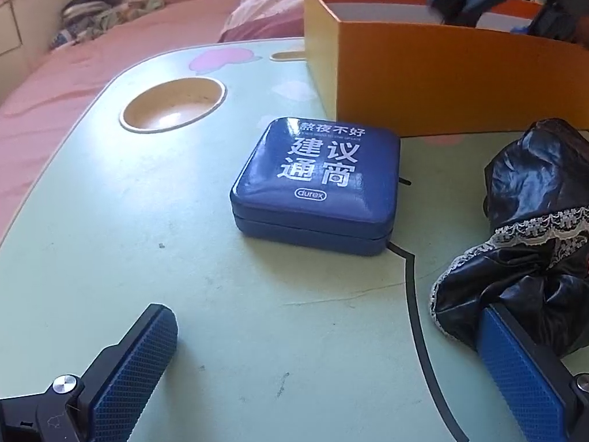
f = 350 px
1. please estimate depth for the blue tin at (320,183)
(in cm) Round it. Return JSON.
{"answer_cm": 14}
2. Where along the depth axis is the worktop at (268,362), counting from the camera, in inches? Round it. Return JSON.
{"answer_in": 4}
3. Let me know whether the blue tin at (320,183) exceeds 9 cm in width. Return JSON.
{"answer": false}
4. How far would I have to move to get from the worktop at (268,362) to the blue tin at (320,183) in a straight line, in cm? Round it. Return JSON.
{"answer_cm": 7}
